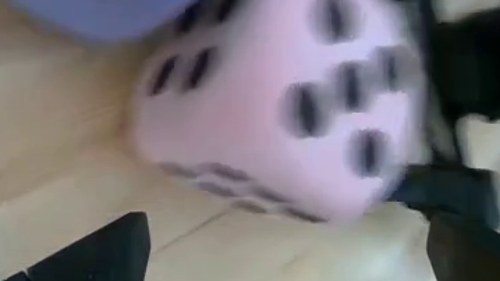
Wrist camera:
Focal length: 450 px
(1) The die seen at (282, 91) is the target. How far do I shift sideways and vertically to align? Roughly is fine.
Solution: 0 cm left, 3 cm up
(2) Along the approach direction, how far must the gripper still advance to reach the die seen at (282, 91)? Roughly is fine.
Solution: approximately 4 cm
